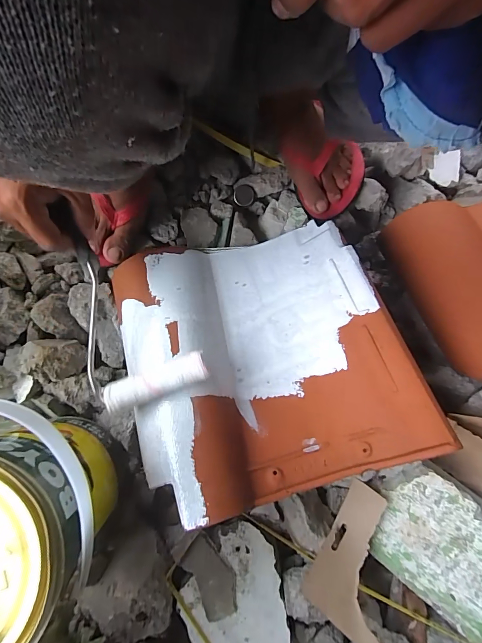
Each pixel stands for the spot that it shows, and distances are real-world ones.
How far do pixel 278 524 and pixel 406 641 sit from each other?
0.581ft

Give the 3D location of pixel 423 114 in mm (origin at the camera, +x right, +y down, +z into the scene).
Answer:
(105, -119, 191)

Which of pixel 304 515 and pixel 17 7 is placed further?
pixel 304 515

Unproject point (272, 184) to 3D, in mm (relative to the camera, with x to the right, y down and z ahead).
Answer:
(49, -215, 523)

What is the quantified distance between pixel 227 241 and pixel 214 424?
0.909 feet

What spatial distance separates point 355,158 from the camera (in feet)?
1.70

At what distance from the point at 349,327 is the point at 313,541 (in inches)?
9.94

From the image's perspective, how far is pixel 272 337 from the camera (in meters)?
0.43

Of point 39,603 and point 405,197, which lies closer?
point 39,603

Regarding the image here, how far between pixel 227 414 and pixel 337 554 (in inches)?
8.16

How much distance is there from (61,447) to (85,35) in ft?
0.79

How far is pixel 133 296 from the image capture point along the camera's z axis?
1.369 feet

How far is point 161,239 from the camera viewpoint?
19.60 inches

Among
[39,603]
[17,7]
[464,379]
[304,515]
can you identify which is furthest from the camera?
[464,379]

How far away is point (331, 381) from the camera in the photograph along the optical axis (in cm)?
39.9

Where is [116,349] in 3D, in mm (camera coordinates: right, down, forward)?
(-178, 39, 482)

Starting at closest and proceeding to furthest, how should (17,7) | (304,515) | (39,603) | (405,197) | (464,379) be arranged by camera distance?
(17,7) → (39,603) → (304,515) → (464,379) → (405,197)

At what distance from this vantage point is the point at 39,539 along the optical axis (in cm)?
24.2

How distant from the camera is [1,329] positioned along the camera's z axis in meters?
0.46

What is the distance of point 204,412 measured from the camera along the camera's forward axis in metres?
0.36

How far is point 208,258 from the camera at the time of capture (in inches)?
18.51

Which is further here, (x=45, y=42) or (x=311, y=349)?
(x=311, y=349)

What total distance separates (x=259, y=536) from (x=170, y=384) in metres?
0.24
